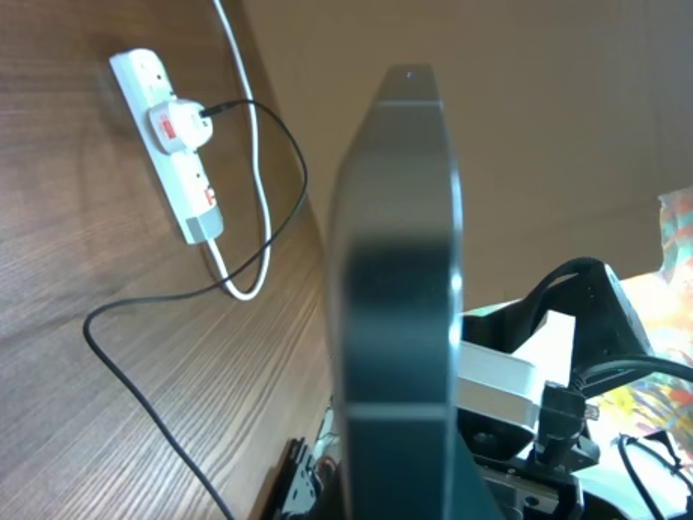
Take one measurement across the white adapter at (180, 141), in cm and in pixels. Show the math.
Actual span ≈ 20.4 cm
Edge pixels: (141, 49), (219, 233)
Span in pixels = √((219 - 141)² + (233 - 49)²) = 200 px
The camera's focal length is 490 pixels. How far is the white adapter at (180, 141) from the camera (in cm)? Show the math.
Depth = focal length · actual span / span in pixels = 490 · 20.4 / 200 = 50.0 cm
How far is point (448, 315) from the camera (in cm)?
5.0
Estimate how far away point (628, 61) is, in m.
0.825
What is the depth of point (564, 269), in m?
0.267
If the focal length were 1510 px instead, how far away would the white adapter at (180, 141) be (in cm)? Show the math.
Depth = focal length · actual span / span in pixels = 1510 · 20.4 / 200 = 154.0 cm
